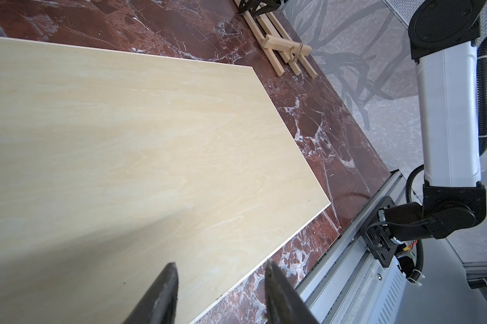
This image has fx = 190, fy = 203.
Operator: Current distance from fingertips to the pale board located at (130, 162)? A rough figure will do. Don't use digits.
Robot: six inches
